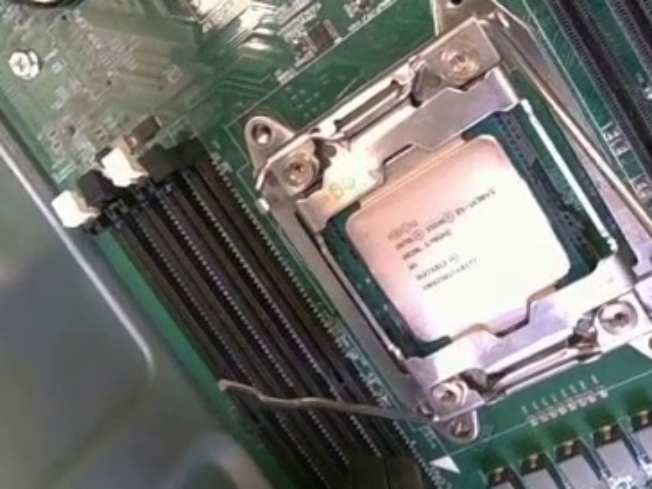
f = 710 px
When the surface at (541, 479) and the surface at (586, 122) are compared by distance to the camera, the closer is the surface at (586, 122).
The cpu cover @ (343, 156) lies at roughly 17 cm from the camera.
Between the surface at (615, 17) and the surface at (180, 346), the nearer to the camera turns out to be the surface at (615, 17).
From the viewpoint of this photo, the surface at (51, 22) is 19 cm away.
The camera is separated from the surface at (249, 377) by 20 cm.
The distance from the camera to the surface at (99, 393) is 18 cm.
A string stretched from the surface at (615, 17) to the cpu cover @ (343, 156) would measure 7 cm.
The surface at (541, 479) lies at a distance from the surface at (180, 346) of about 11 cm.
